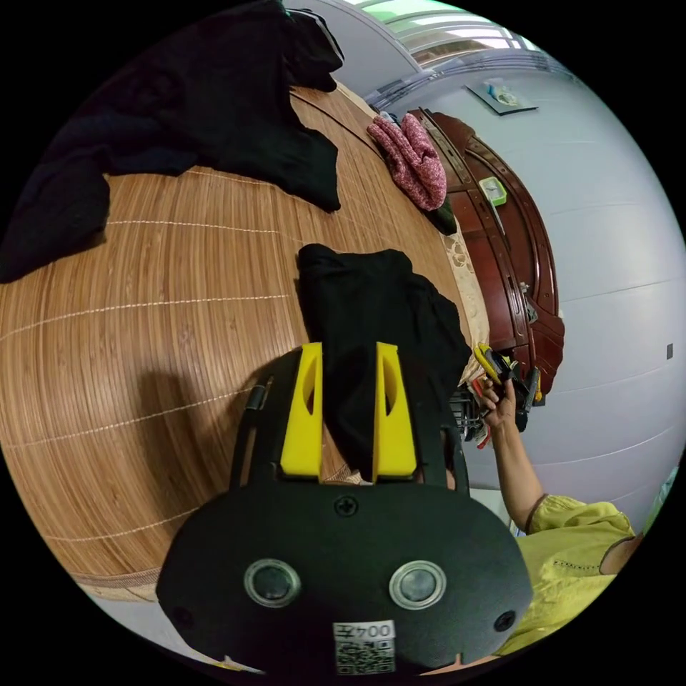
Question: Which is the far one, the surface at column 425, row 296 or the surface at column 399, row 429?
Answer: the surface at column 425, row 296

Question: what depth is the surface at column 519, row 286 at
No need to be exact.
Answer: 33 inches

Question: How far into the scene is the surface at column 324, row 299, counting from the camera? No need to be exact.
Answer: 7 inches

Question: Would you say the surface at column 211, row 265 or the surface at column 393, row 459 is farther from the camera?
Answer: the surface at column 211, row 265

